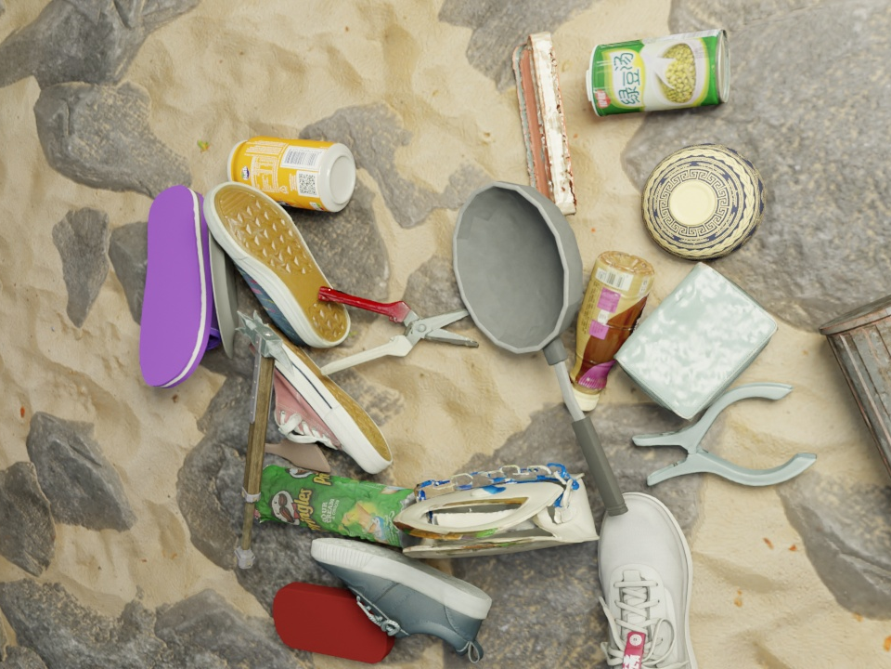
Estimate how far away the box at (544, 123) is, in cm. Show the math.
Edge pixels: (536, 32), (562, 213)
Physical size parallel to the image plane: about 18.6 cm
Size in pixels = sqrt((562 - 536)^2 + (213 - 32)^2) = 183 px
Focal length: about 850 px
Distance = focal length * physical size / size in pixels = 850 * 18.6 / 183 = 86.4 cm
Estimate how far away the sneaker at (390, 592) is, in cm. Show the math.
Edge pixels: (310, 553), (480, 628)
Physical size parallel to the image plane: about 21.9 cm
Size in pixels = sqrt((480 - 310)^2 + (628 - 553)^2) = 186 px
Distance = focal length * physical size / size in pixels = 850 * 21.9 / 186 = 100.1 cm
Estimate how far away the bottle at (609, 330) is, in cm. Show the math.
Edge pixels: (636, 255), (581, 408)
Physical size parallel to the image plane: about 16.5 cm
Size in pixels = sqrt((636 - 581)^2 + (408 - 255)^2) = 163 px
Distance = focal length * physical size / size in pixels = 850 * 16.5 / 163 = 86.0 cm
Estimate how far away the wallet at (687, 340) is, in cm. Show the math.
Edge pixels: (744, 291), (647, 394)
Physical size parallel to the image plane: about 13.6 cm
Size in pixels = sqrt((744 - 647)^2 + (394 - 291)^2) = 141 px
Distance = focal length * physical size / size in pixels = 850 * 13.6 / 141 = 82.0 cm
